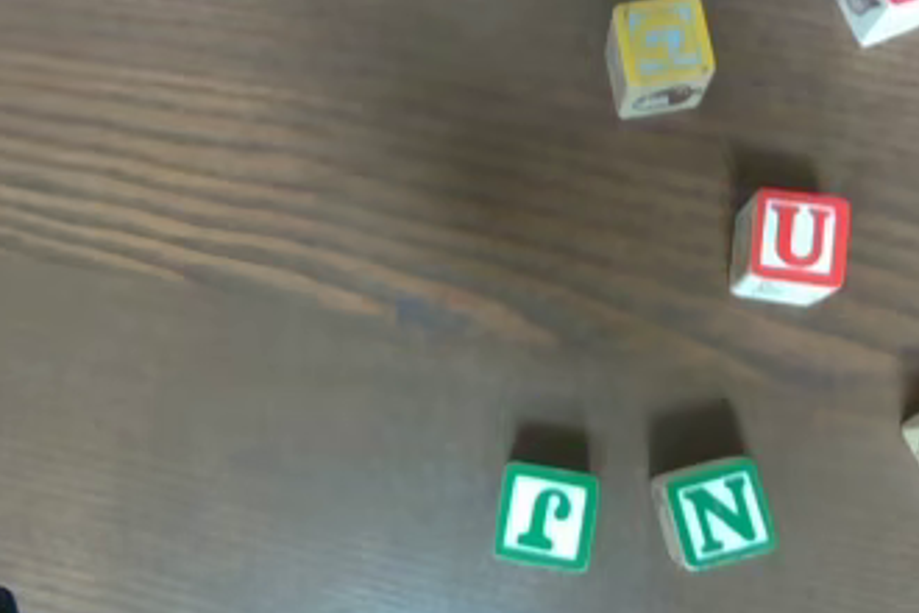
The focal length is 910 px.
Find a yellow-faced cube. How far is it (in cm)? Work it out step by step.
Pixel: (658, 43)
Opposite edges: (651, 1), (669, 111)
Size in pixels = √((669 - 651)² + (111 - 1)²) = 111 px
Actual size ≈ 3.9 cm
Distance = focal length · actual size / size in pixels = 910 · 3.9 / 111 = 32.0 cm
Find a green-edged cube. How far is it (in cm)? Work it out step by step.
Pixel: (547, 519)
Opposite edges: (498, 509), (594, 525)
Size in pixels = √((594 - 498)² + (525 - 509)²) = 97 px
Actual size ≈ 3.1 cm
Distance = focal length · actual size / size in pixels = 910 · 3.1 / 97 = 29.1 cm
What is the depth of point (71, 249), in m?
0.344
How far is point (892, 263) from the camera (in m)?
0.323
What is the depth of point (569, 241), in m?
0.332
